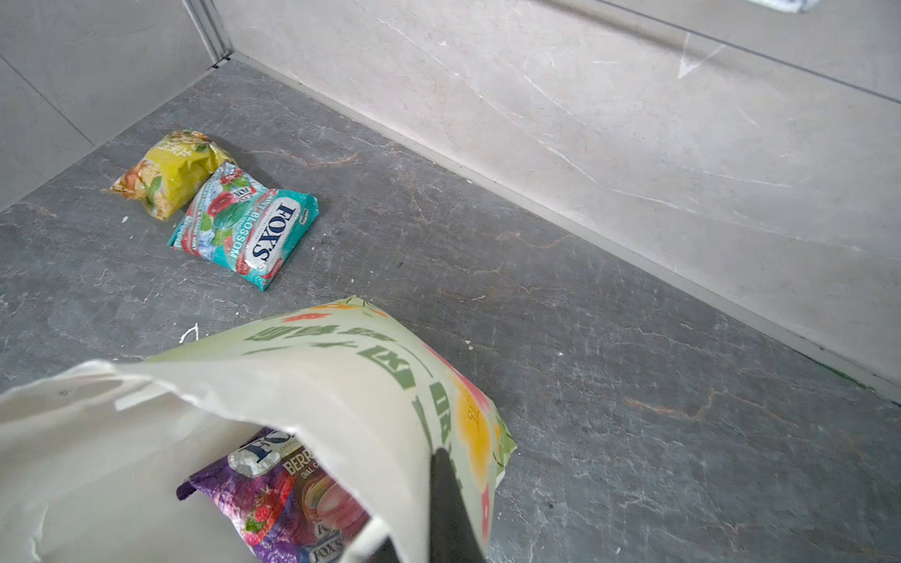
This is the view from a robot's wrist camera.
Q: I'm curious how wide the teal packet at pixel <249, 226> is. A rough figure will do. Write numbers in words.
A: fourteen centimetres
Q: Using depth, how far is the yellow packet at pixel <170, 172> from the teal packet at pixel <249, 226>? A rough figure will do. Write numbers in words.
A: twelve centimetres
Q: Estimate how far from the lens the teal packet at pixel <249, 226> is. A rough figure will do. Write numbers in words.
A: thirty-nine centimetres
